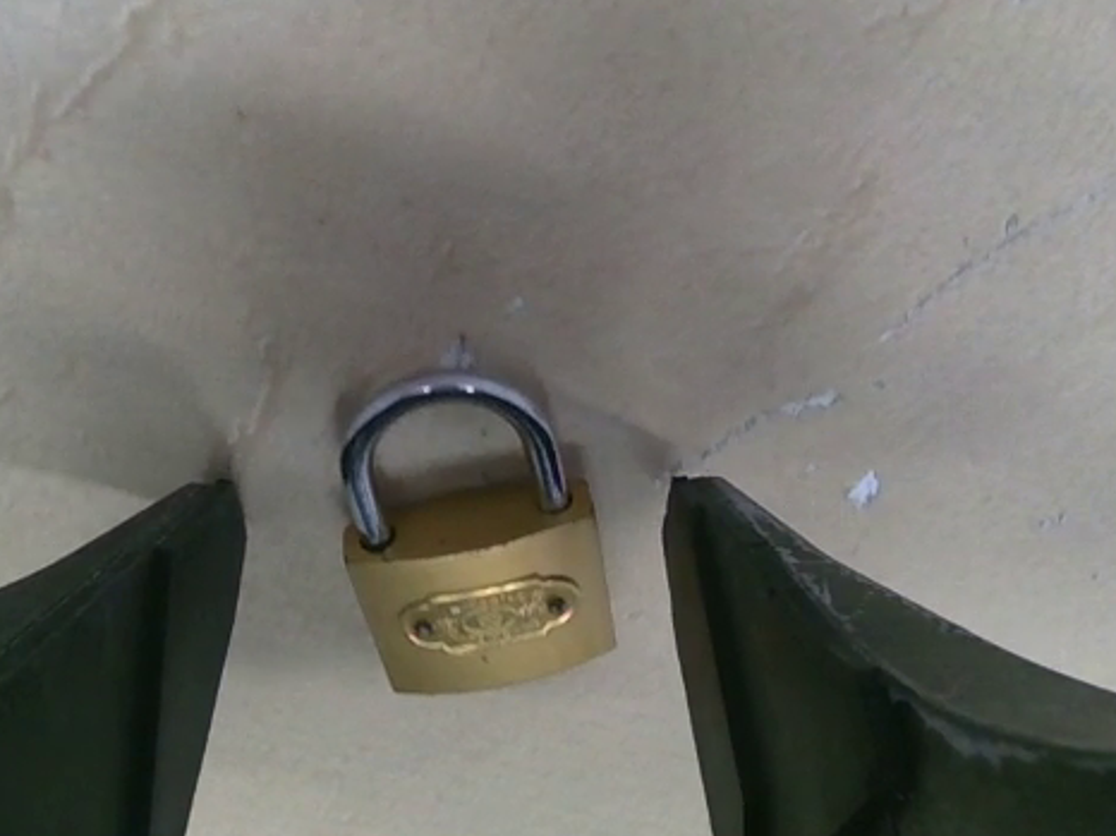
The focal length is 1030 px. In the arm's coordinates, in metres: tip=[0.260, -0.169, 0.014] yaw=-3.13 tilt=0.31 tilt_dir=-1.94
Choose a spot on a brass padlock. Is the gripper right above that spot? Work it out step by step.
Brass padlock: at (477, 573)
Going straight down, the gripper lands at: (457, 499)
Error right in the image ~ 0.002 m
Error up in the image ~ -0.008 m
Image right, in the arm's axes = (cos(yaw), sin(yaw)) = (cos(-3.13), sin(-3.13)) = (-1.000, -0.012)
Image up, in the arm's axes = (-sin(yaw), cos(yaw)) = (0.012, -1.000)
Move = error right * image right + error up * image up = 0.002 * (-1.000, -0.012) + (-0.008) * (0.012, -1.000) = (-0.002, 0.008) m
New position = tip + move = (0.260, -0.169) + (-0.002, 0.008) = (0.258, -0.161) m
Length of the move = sqrt((-0.002)**2 + 0.008**2) = 0.008 m
Lined up (within 0.02 m)? 0.008 < 0.02, so yes
